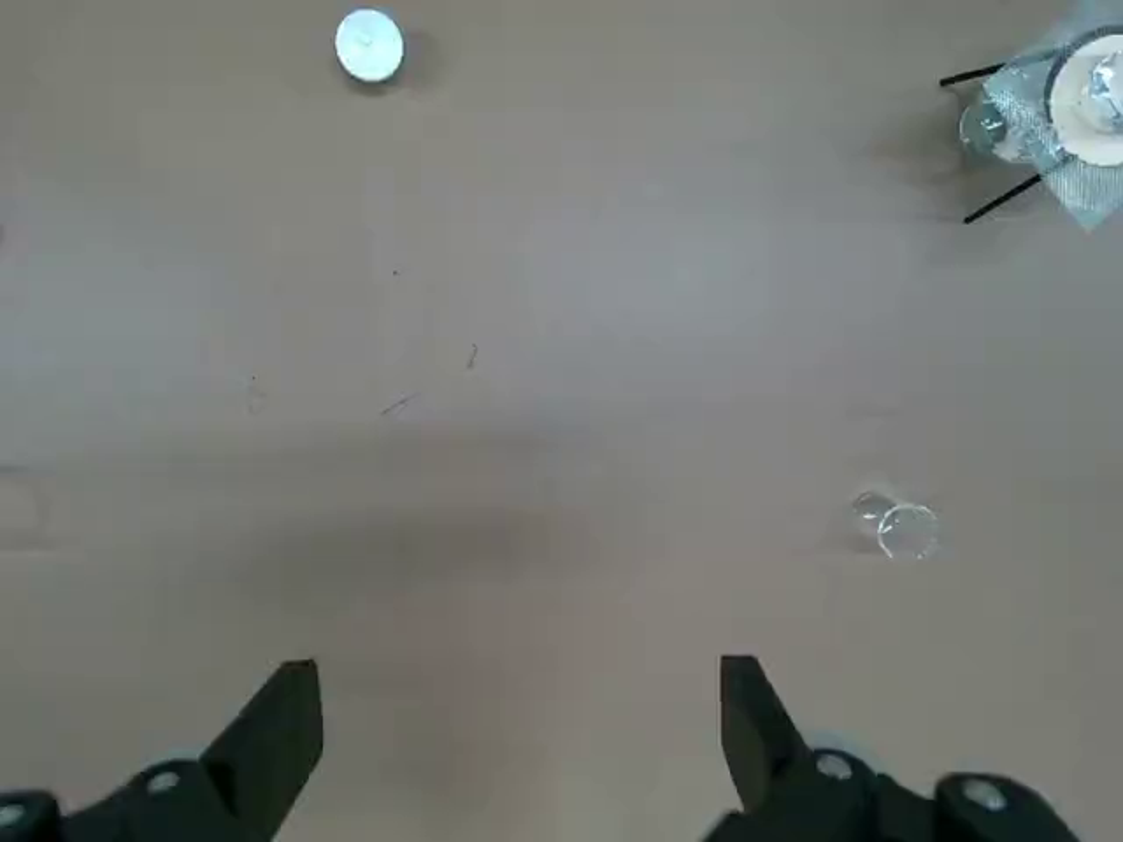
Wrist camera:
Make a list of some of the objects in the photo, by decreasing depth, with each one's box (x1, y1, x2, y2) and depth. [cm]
1. clear glass cup: [853, 489, 939, 560]; 61.4 cm
2. clear glass cup: [958, 93, 1028, 163]; 55.7 cm
3. white round lid: [335, 9, 405, 82]; 52.6 cm
4. white round lid: [1048, 33, 1123, 167]; 46.5 cm

